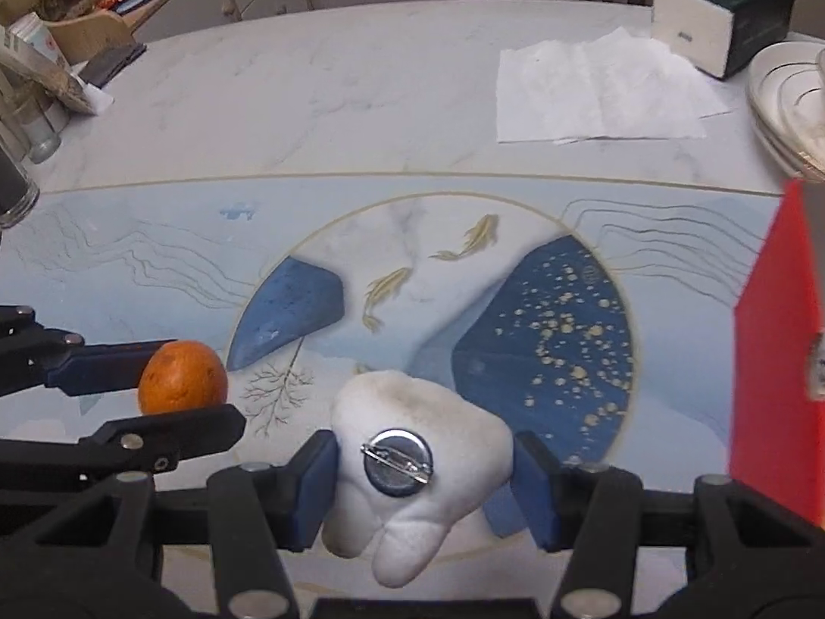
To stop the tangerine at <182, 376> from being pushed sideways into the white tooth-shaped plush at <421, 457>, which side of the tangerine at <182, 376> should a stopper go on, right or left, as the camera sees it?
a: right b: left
a

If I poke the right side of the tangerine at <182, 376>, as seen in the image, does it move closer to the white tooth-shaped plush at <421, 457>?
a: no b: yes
a

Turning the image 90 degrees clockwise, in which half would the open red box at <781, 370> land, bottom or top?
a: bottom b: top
a

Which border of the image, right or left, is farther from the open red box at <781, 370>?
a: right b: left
b

